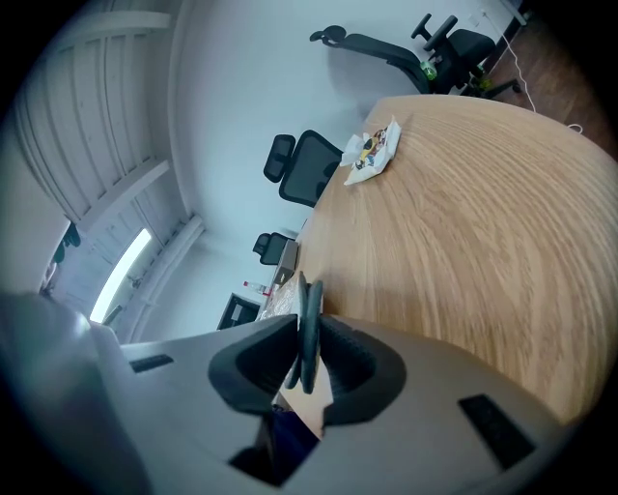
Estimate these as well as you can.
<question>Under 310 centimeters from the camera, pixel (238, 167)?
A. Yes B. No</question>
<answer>A</answer>
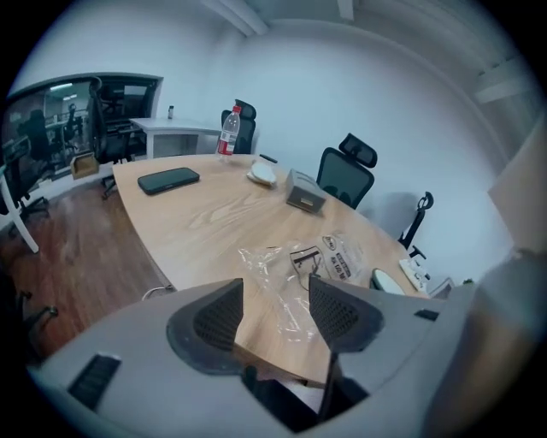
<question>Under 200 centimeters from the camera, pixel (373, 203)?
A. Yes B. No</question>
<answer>A</answer>
